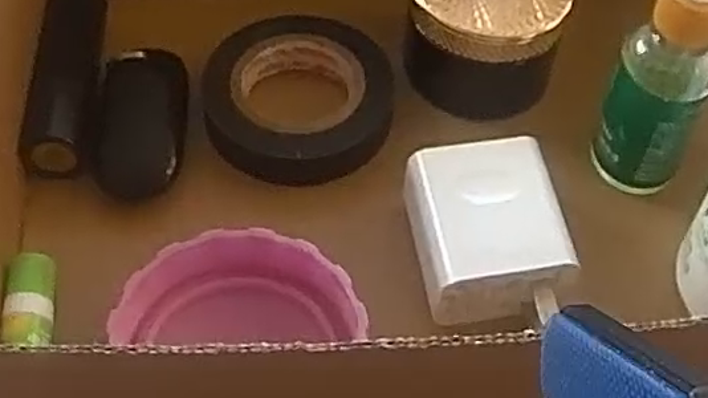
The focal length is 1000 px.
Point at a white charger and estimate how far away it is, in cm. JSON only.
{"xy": [487, 224], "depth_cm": 26.8}
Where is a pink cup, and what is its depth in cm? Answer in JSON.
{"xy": [241, 293], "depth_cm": 27.6}
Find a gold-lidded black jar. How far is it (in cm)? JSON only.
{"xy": [487, 21], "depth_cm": 29.8}
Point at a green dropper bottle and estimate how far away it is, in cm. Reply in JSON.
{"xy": [659, 85], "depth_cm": 26.8}
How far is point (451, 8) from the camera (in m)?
0.303
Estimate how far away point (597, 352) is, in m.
0.114
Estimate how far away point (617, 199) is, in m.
0.299
